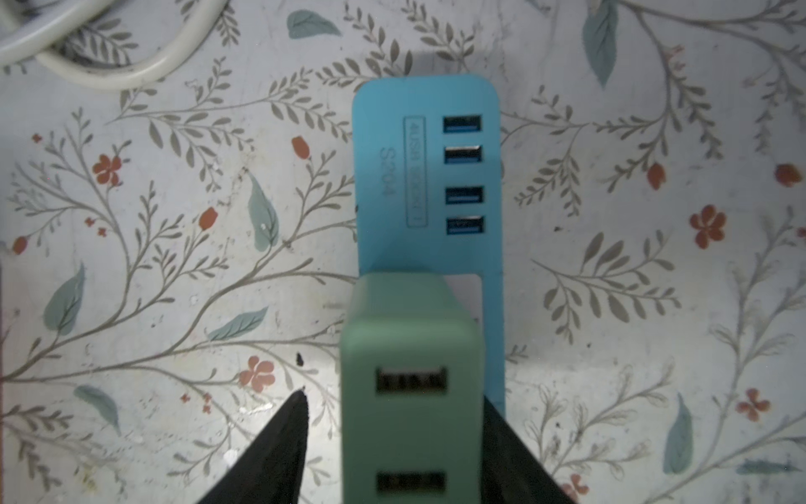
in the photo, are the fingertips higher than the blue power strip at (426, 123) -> no
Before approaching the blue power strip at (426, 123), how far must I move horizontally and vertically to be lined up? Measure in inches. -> right: 0; up: 3
